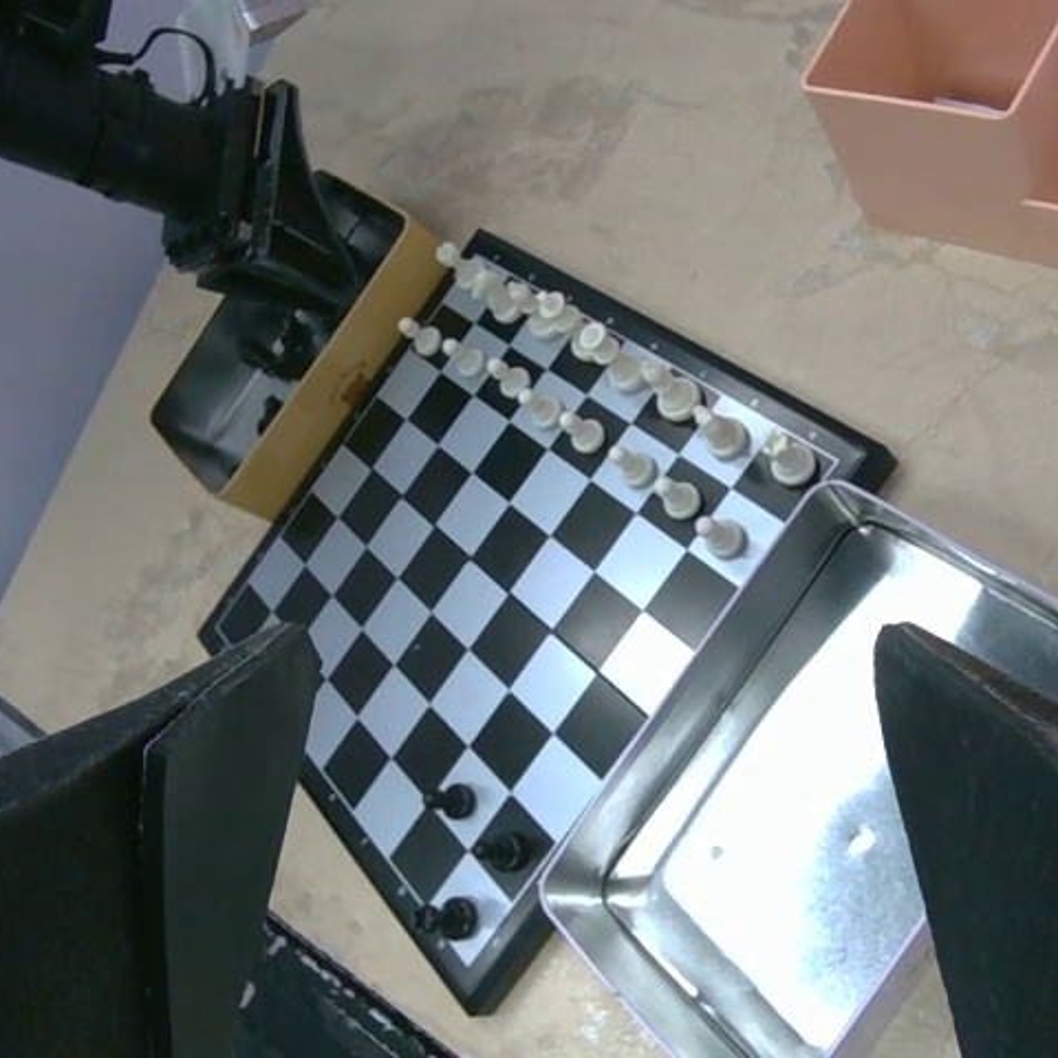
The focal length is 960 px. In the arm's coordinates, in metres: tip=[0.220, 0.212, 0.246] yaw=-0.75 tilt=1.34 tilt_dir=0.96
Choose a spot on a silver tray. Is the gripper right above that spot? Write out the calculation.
Silver tray: pixel (730, 898)
Where the gripper would land: (943, 816)
Offset right in the picture ≈ -0.082 m
Offset up in the picture ≈ -0.024 m
Picture right, in the arm's axes = (cos(yaw), sin(yaw)) = (cos(-0.75), sin(-0.75)) = (0.732, -0.682)
Picture up, in the arm's axes = (-sin(yaw), cos(yaw)) = (0.682, 0.732)
Move = offset right · picture right + offset up · picture up = -0.082 · (0.732, -0.682) + (-0.024) · (0.682, 0.732) = (-0.076, 0.038) m
Target = tip + move = (0.220, 0.212) + (-0.076, 0.038) = (0.144, 0.250) m
Distance to move = √((-0.076)² + 0.038²) = 0.085 m
Lined up (within 0.02 m)? 0.085 ≥ 0.02, so no
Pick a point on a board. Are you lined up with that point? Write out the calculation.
Board: pixel (503, 594)
Where the gripper would land: (943, 816)
Offset right in the picture ≈ -0.177 m
Offset up in the picture ≈ 0.111 m
Picture right, in the arm's axes = (cos(yaw), sin(yaw)) = (cos(-0.75), sin(-0.75)) = (0.732, -0.682)
Picture up, in the arm's axes = (-sin(yaw), cos(yaw)) = (0.682, 0.732)
Move = offset right · picture right + offset up · picture up = -0.177 · (0.732, -0.682) + 0.111 · (0.682, 0.732) = (-0.054, 0.202) m
Target = tip + move = (0.220, 0.212) + (-0.054, 0.202) = (0.166, 0.414) m
Distance to move = √((-0.054)² + 0.202²) = 0.209 m
Lined up (within 0.02 m)? 0.209 ≥ 0.02, so no
